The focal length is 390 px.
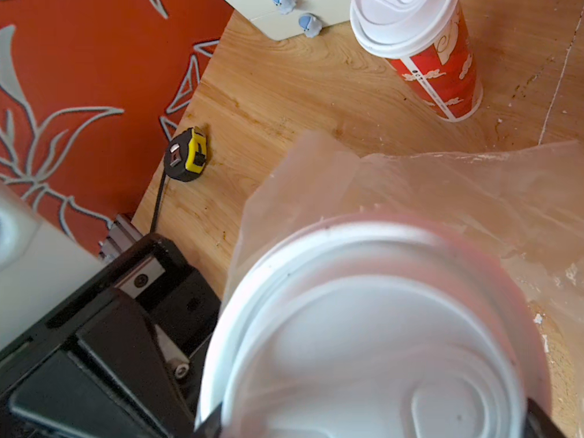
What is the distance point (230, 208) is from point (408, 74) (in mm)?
362

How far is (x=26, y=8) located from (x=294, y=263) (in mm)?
660

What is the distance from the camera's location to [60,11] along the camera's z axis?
0.615 m

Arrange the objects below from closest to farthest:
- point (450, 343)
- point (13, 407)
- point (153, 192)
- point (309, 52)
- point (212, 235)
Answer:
point (450, 343) → point (13, 407) → point (309, 52) → point (212, 235) → point (153, 192)

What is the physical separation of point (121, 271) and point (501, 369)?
0.514 ft

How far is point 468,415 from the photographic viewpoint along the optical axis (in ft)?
0.282

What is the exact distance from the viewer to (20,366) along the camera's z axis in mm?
166

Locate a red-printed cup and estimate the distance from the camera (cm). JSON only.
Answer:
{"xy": [425, 47], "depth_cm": 27.5}

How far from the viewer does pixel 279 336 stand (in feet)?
0.310

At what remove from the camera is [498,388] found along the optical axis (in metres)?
0.084

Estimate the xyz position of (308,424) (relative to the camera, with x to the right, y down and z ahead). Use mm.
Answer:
(5, 45, 94)

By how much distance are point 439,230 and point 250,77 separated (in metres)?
0.597

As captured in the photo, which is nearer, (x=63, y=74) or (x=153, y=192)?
(x=63, y=74)

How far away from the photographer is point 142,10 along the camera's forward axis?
2.215ft

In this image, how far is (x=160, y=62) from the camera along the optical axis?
2.382 feet

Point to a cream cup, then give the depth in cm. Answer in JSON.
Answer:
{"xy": [368, 390], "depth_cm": 9.1}

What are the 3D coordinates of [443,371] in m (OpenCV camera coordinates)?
(0.036, 0.034, 0.088)

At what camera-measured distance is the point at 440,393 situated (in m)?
0.088

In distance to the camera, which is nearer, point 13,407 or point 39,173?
point 13,407
